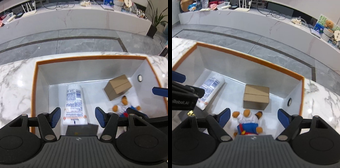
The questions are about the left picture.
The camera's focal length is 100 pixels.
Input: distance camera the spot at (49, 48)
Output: 99.8 centimeters.
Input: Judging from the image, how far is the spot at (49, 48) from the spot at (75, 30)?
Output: 44.5 centimeters.
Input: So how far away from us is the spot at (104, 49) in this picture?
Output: 103.2 centimeters.
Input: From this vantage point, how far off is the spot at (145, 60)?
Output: 23.4 centimeters.
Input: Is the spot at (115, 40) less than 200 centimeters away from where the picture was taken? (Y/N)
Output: Y.
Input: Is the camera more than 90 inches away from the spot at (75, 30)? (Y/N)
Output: N.
